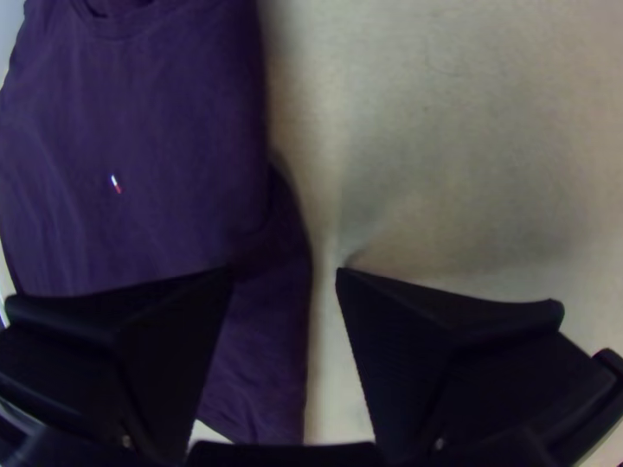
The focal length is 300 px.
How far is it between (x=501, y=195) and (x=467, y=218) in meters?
0.02

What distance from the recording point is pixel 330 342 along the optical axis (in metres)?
0.13

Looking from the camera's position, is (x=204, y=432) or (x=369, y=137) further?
(x=204, y=432)

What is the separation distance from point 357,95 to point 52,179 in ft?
0.77

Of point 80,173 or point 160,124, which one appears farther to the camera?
point 80,173

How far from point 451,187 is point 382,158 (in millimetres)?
28

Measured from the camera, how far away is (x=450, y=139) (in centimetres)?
9.4

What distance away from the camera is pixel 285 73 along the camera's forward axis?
0.11m

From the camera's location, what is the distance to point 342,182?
111mm

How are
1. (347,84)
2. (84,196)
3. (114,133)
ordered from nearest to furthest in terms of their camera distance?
(347,84)
(114,133)
(84,196)

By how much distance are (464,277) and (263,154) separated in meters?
0.09

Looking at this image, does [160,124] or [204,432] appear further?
[204,432]

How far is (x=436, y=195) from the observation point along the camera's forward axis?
0.10 m

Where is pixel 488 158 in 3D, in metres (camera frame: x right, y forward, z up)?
(0.065, 0.091, 0.025)

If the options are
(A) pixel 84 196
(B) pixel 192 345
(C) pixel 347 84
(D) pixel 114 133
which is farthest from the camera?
(A) pixel 84 196

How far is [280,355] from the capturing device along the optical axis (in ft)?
0.45

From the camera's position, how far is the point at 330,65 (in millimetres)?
101

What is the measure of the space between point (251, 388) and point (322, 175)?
11.1cm

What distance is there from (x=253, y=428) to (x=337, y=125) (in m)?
0.17

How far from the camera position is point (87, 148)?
0.469ft

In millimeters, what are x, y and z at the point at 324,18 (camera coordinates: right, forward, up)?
(7, 96, 85)

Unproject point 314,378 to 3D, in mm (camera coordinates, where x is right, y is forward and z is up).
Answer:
(3, 139, -74)

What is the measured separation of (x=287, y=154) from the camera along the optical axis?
0.12 metres
